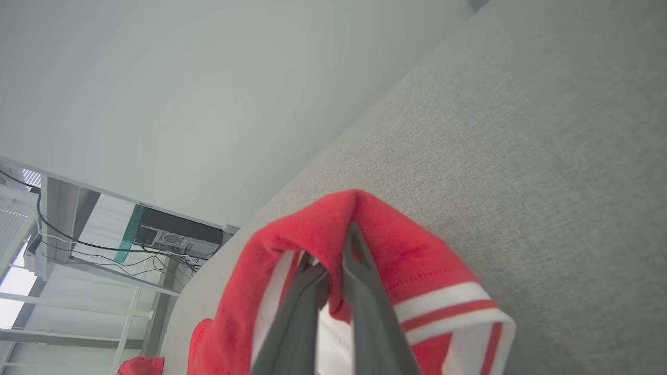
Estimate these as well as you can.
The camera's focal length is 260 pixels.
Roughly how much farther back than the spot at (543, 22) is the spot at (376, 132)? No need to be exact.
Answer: approximately 9 centimetres
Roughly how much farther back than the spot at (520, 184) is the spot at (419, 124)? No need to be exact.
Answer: approximately 7 centimetres
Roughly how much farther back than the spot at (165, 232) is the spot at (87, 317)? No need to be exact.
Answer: approximately 54 centimetres
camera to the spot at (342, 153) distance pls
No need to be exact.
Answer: approximately 28 centimetres
